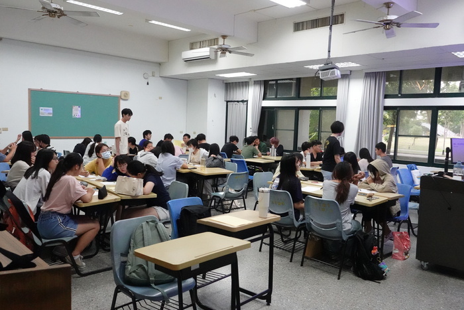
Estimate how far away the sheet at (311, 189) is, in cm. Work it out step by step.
Opposite edges: (301, 188), (321, 190)
True size ~ 25.0 cm
Size in the image = sqrt((321 - 301)**2 + (190 - 188)**2) = 20 px
Focal length ~ 370 px
Distance = focal length * true size / size in the image = 370 * 25.0 / 20 = 462.5 cm
